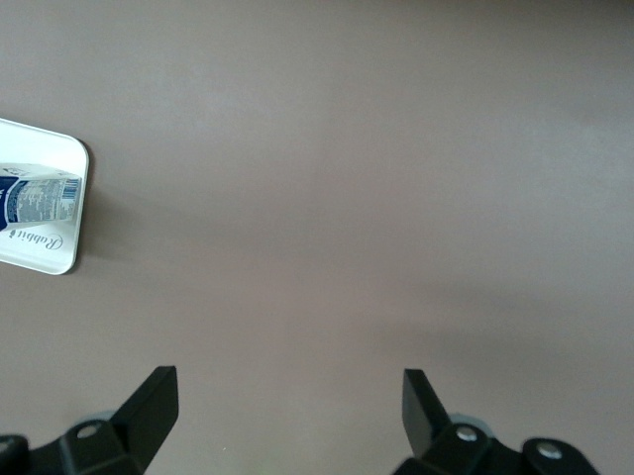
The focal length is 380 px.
Let me know the depth of the spot at (6, 236).
~60.6 centimetres
Range to the spot at (175, 303)?
~61.3 centimetres
Depth of the spot at (474, 399) from the viewer?
~60.6 centimetres
